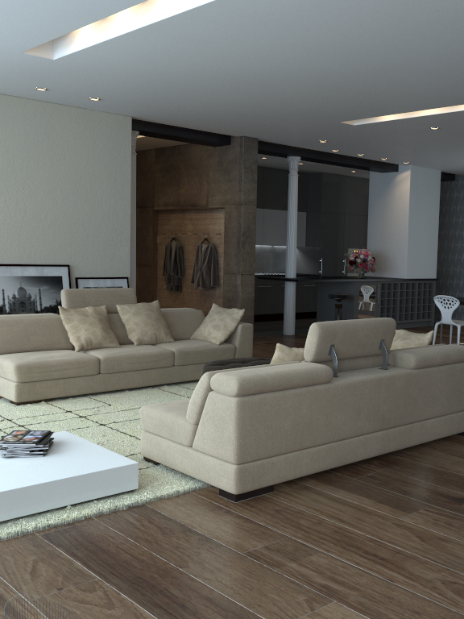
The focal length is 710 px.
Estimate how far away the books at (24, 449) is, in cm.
417.8
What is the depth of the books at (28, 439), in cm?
417.3
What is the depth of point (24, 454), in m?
4.168
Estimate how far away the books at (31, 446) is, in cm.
417.5
